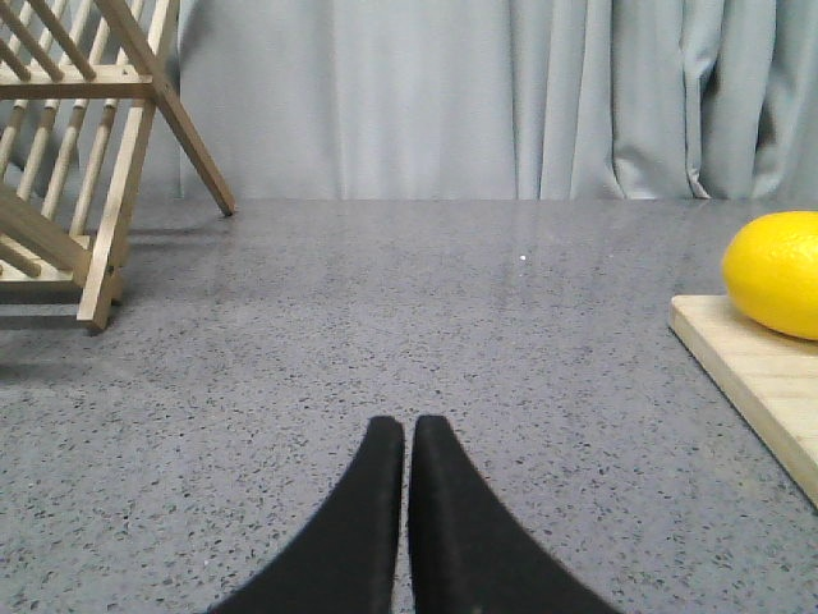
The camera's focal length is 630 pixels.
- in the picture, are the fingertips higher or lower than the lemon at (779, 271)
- In the picture, the fingertips appear lower than the lemon at (779, 271).
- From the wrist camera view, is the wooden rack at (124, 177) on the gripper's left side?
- Yes.
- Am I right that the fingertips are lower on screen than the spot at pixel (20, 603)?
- No.
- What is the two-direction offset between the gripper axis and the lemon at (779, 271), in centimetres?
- Move the gripper 18 cm to the right and 3 cm down.
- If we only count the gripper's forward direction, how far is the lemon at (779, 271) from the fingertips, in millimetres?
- 195 mm.
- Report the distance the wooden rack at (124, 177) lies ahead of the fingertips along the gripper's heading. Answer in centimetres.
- 33 cm forward.
